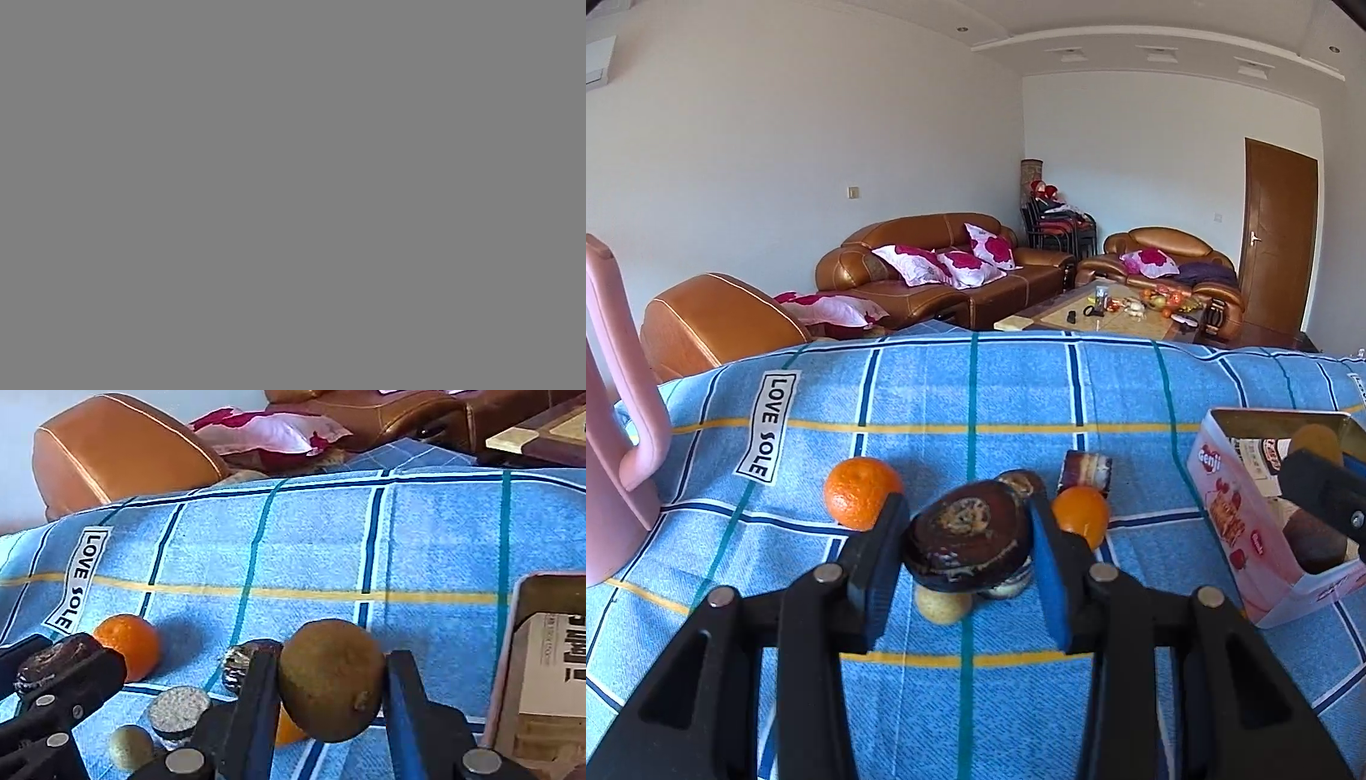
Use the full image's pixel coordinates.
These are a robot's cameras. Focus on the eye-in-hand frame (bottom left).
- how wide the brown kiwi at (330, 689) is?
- 2.3 centimetres
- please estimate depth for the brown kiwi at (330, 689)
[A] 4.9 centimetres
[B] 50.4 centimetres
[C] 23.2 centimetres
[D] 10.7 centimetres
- D
